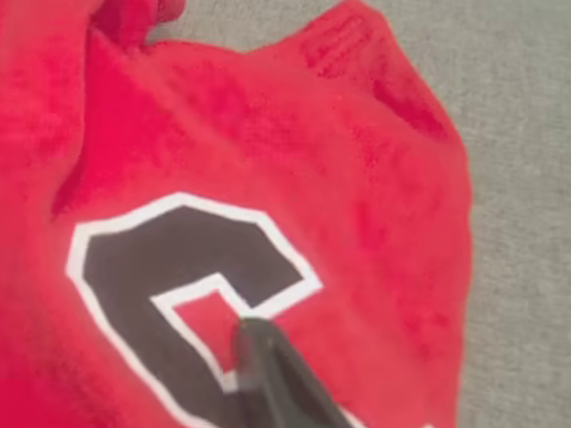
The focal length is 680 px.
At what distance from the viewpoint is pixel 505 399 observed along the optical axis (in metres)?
0.164

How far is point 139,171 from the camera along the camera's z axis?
138mm

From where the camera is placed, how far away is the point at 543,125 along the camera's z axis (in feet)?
0.697

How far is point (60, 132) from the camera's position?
13.2cm

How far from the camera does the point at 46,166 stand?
128 mm

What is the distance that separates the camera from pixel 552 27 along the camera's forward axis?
0.777 feet

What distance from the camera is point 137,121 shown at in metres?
0.143

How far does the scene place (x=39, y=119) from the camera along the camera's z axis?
13.2 cm
